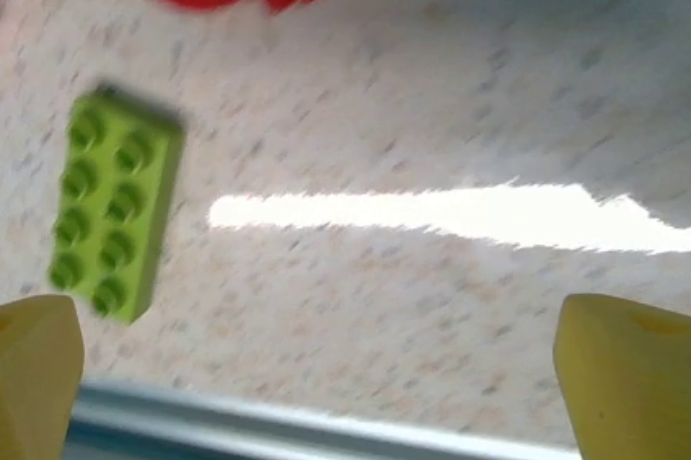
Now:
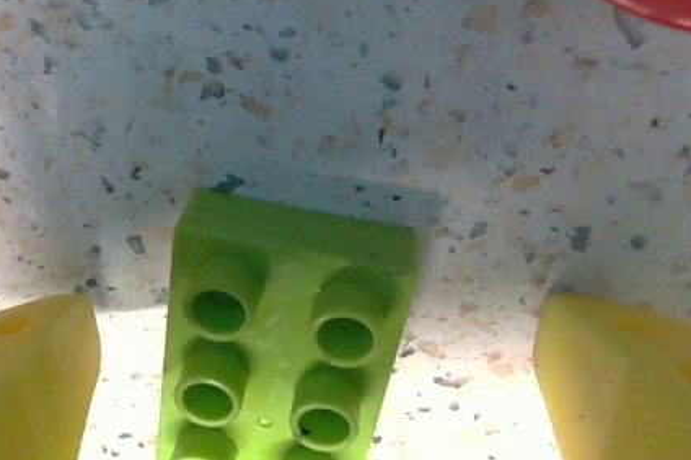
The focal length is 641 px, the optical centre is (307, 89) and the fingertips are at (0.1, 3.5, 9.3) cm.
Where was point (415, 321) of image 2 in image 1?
[183, 187]
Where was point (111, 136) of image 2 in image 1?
[66, 58]
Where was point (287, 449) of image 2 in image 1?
[111, 235]
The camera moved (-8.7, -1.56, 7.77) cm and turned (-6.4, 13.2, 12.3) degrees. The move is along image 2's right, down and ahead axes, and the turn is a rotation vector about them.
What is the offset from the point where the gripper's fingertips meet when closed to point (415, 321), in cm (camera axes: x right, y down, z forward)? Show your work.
Match in image 1: (183, 187)
Lens distortion: small
Without the rotation = (183, 187) rotated by (6.4, -13.2, -12.3) degrees = (42, 161)
Disparity in x = 42 - 415 = -373 px
Pixels from centre = 42 - 307 = -265 px
Depth = (focal length * move right - pixels from centre * move ahead) / disparity = (641 * (-8.7) - (-265) * 7.77) / (-373) = (-5576.7 - (-2059.05)) / (-373) = -3517.65 / (-373) = 9.4 cm
Right of the camera = (x - centre x) * depth / focal length = (415 - 307) * 9.4 / 641 = 1.6 cm
Down from the camera = (y - centre y) * depth / focal length = (321 - 89) * 9.4 / 641 = 3.4 cm
From the fingertips = (right, down, depth) - fingertips = (1.6, 3.4, 9.4) - (0.1, 3.5, 9.3) = (1.5, -0.1, 0.1) cm
Between the fingers? yes
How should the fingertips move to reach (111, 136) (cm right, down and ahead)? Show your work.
Match in image 1: (66, 58)
Lens distortion: small
Without the rotation = (66, 58) rotated by (6.4, -13.2, -12.3) degrees = (-133, 54)
Disparity in x = -133 - 111 = -244 px
Pixels from centre = -133 - 307 = -440 px
Depth = (focal length * move right - pixels from centre * move ahead) / disparity = (641 * (-8.7) - (-440) * 7.77) / (-244) = (-5576.7 - (-3418.8)) / (-244) = -2157.9 / (-244) = 8.8 cm
Right of the camera = (x - centre x) * depth / focal length = (111 - 307) * 8.8 / 641 = -2.7 cm
Down from the camera = (y - centre y) * depth / focal length = (136 - 89) * 8.8 / 641 = 0.6 cm
From the fingertips = (right, down, depth) - fingertips = (-2.7, 0.6, 8.8) - (0.1, 3.5, 9.3) = (-2.8, -2.9, -0.5) cm
Between the fingers? no
